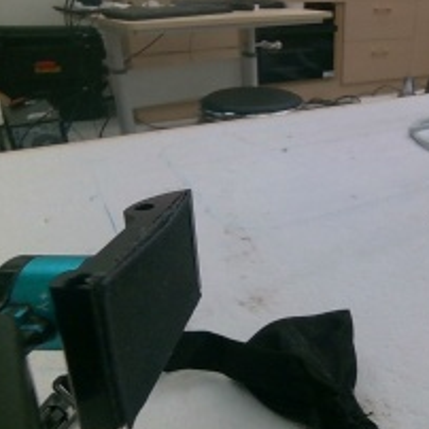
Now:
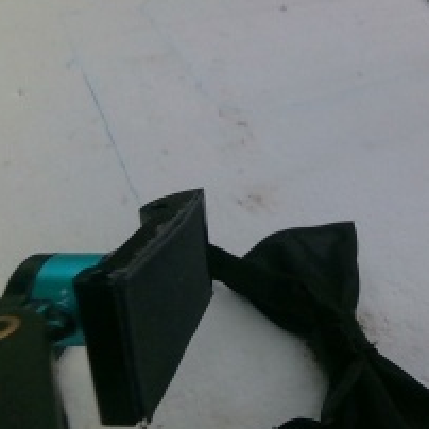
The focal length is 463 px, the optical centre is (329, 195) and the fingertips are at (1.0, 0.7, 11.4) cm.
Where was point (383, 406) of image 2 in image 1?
out of view
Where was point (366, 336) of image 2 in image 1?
[364, 413]
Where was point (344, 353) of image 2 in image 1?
[342, 427]
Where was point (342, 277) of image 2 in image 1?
[339, 356]
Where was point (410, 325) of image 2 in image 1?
[412, 410]
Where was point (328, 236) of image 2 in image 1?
[324, 323]
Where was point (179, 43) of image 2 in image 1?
[191, 178]
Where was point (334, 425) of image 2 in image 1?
out of view
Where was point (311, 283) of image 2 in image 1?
[308, 360]
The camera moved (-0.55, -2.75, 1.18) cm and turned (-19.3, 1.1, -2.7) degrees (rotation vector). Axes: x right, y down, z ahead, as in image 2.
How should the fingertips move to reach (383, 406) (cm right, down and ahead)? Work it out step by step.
Same point in image 1: out of view, so can't triangulate
Depth ≈ 11.8 cm
Right of the camera = (x − centre x) × depth ÷ focal length = (383 − 329) × 11.8 ÷ 463 = 1.4 cm
Down from the camera = (y − centre y) × depth ÷ focal length = (406 − 195) × 11.8 ÷ 463 = 5.4 cm
From the fingertips = (right, down, depth) − fingertips = (1.4, 5.4, 11.8) − (1.0, 0.7, 11.4) = (0.4, 4.7, 0.4) cm
Between the fingers? no
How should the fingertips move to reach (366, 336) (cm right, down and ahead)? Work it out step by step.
Same point in image 1: (364, 413)
Lens distortion: small
Without the rotation = (364, 413) rotated by (19.3, -1.1, 2.7) degrees = (346, 244)
Parallax in y = 244 − 336 = -92 px
Pixels from centre = 244 − 195 = 49 px
Depth = (focal length × move down − pixels from centre × move ahead) ÷ parallax = (463 × (-2.75) − 49 × 1.18) ÷ (-92) = (-1273.25 − 57.82) ÷ (-92) = -1331.07 ÷ (-92) = 14.5 cm
Right of the camera = (x − centre x) × depth ÷ focal length = (366 − 329) × 14.5 ÷ 463 = 1.2 cm
Down from the camera = (y − centre y) × depth ÷ focal length = (336 − 195) × 14.5 ÷ 463 = 4.4 cm
From the fingertips = (right, down, depth) − fingertips = (1.2, 4.4, 14.5) − (1.0, 0.7, 11.4) = (0.2, 3.7, 3.1) cm
Between the fingers? no
